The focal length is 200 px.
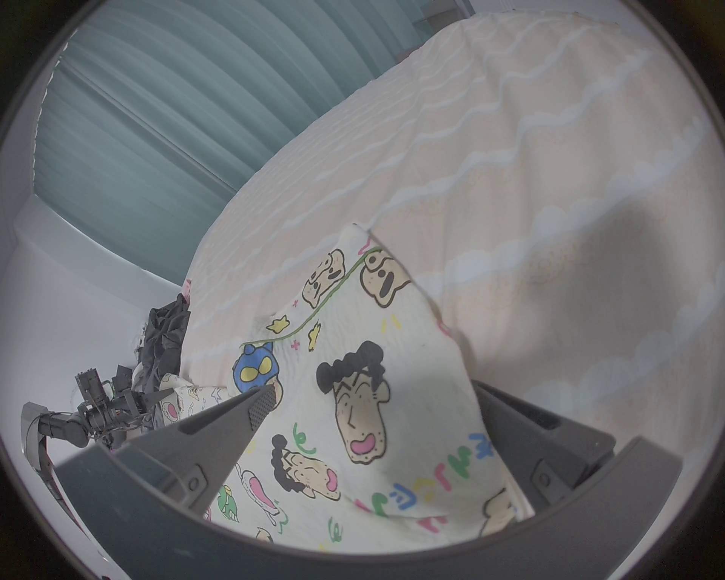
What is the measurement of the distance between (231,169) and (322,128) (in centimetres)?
99.0

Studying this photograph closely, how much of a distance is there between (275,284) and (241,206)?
64.4 cm

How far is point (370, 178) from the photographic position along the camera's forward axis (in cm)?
19.2

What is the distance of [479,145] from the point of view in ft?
0.377

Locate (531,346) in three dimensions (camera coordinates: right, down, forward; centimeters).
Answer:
(7.0, 2.3, 6.3)

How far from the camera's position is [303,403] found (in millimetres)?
112

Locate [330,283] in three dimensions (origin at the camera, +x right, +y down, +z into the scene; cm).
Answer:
(-2.2, -0.5, 13.9)

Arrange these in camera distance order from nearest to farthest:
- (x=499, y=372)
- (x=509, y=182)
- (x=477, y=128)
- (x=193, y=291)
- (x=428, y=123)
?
(x=499, y=372), (x=509, y=182), (x=477, y=128), (x=428, y=123), (x=193, y=291)

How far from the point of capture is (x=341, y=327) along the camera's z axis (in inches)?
4.65

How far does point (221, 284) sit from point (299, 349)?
13.09 inches

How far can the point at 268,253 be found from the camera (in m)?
0.256

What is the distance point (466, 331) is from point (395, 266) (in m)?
0.053

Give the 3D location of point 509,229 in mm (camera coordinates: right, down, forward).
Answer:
(76, -31, 84)

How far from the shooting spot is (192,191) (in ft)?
3.467

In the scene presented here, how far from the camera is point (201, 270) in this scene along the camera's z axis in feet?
2.029

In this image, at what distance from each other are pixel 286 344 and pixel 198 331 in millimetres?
369

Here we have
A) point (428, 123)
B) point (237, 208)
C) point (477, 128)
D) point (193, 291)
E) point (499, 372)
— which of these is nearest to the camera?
point (499, 372)

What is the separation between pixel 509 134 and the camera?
0.320 feet

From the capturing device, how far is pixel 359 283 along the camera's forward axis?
0.408ft

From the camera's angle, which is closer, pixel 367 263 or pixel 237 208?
pixel 367 263

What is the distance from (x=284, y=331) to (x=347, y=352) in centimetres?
6.7

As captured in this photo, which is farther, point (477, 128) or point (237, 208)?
point (237, 208)
